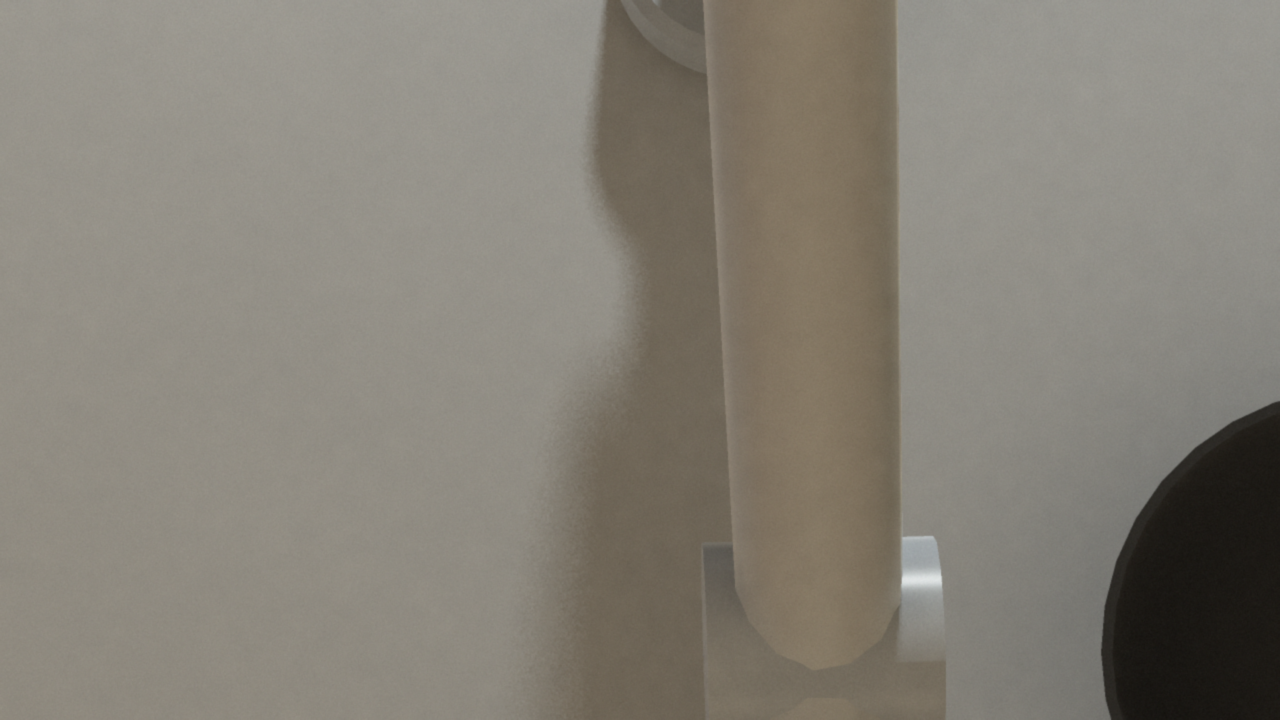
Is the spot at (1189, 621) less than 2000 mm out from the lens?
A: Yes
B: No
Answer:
A
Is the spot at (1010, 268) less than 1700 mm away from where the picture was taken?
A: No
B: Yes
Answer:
B
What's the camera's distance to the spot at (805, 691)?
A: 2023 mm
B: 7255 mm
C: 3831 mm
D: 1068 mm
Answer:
D
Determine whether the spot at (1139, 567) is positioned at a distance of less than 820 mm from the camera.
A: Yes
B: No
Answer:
B
